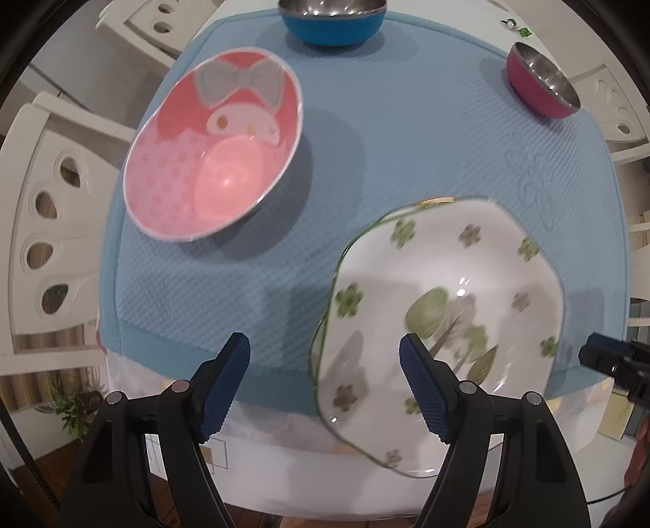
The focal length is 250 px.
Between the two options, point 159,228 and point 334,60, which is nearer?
point 159,228

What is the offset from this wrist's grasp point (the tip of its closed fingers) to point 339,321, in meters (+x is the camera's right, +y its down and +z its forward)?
(0.010, -0.008, 0.003)

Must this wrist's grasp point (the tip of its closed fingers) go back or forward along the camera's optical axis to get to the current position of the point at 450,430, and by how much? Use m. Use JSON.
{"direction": "back", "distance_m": 0.072}

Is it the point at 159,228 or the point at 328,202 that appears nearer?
the point at 159,228

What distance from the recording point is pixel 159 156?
0.150 meters

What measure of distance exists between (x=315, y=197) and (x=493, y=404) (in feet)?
0.536

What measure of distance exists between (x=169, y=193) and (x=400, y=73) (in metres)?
0.241

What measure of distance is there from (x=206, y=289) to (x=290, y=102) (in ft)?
0.473

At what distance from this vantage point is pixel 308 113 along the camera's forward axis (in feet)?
0.593

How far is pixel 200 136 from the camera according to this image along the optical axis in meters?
0.172

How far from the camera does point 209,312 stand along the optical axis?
0.171 meters

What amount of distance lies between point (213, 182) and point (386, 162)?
0.137m

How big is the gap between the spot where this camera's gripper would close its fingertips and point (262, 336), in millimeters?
58

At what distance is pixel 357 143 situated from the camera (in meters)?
0.177

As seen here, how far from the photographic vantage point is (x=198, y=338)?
17.0 centimetres

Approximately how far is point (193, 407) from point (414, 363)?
8.4 cm

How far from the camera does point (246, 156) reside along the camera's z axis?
0.180 meters

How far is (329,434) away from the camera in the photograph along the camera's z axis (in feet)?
0.532

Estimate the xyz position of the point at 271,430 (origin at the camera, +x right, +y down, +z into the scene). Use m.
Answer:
(-0.039, 0.124, 0.164)

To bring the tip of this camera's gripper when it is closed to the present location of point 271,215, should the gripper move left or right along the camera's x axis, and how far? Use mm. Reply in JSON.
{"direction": "left", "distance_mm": 36}

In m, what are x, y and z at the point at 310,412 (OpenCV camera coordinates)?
(-0.008, 0.105, 0.164)

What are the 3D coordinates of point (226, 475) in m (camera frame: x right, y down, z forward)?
(-0.090, 0.192, 0.163)

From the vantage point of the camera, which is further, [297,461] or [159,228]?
[297,461]

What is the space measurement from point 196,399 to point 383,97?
24.8cm

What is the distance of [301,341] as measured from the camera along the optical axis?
0.550 feet
